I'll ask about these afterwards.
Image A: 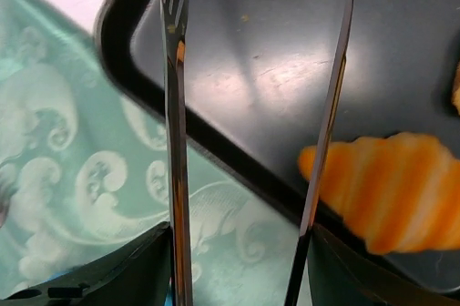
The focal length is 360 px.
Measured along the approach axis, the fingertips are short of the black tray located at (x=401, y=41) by 13.8 cm.
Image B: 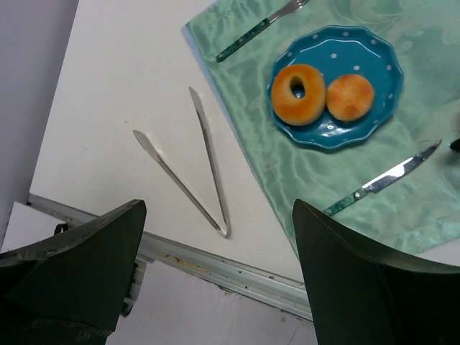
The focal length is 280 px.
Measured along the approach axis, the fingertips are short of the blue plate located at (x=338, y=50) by 35.2 cm.
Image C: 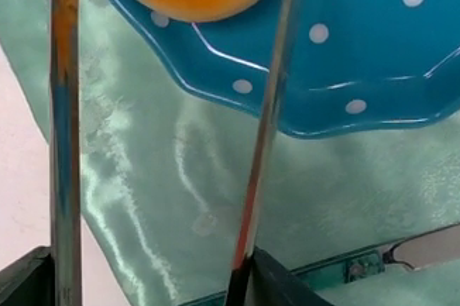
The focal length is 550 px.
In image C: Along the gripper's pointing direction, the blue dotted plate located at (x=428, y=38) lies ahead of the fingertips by 9.7 cm.
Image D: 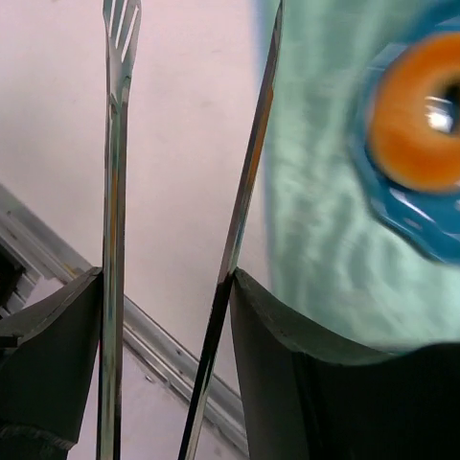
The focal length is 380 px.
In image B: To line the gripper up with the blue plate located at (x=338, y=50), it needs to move 17.4 cm to the right.
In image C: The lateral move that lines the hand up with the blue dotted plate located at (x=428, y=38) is 10.2 cm to the right.
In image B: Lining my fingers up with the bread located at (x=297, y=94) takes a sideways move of 10.7 cm to the right.
